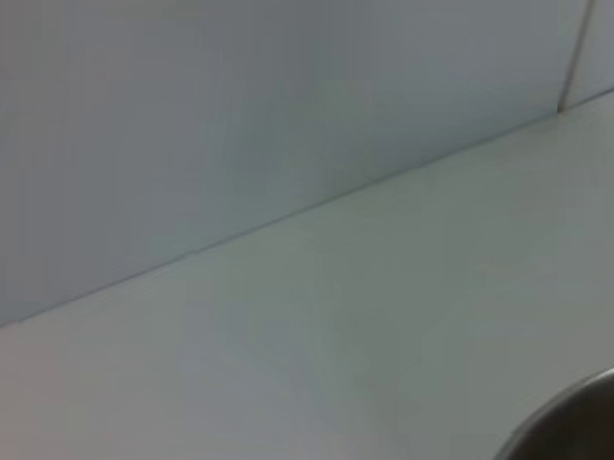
The estimated depth of the spot at pixel (270,39) from the camera is 14 inches.
Relative to the camera, the spot at pixel (501,119) sits at a depth of 20 inches.
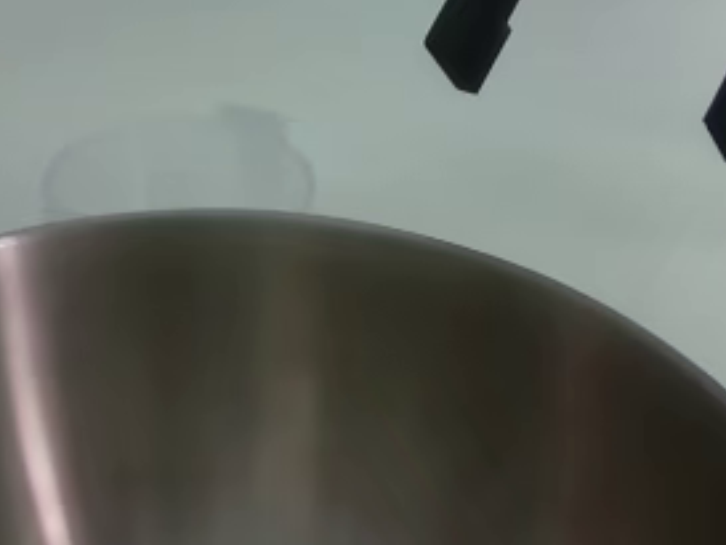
The estimated depth of the spot at pixel (530,471) from the camera is 14 inches.
Relative to the camera, the spot at pixel (437,182) sits at a depth of 23 inches.
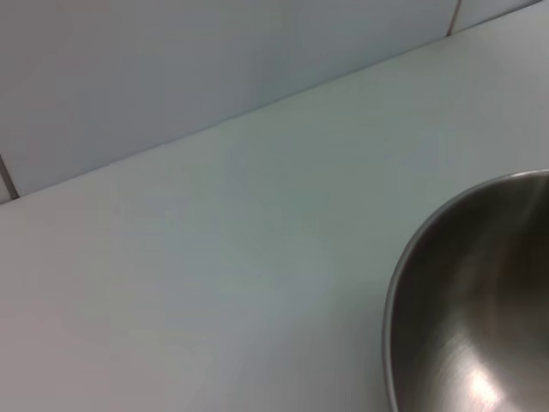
The estimated depth of the spot at pixel (353,323) from the camera is 12 inches.
Relative to the camera, the spot at pixel (376,298) sits at a depth of 12 inches.
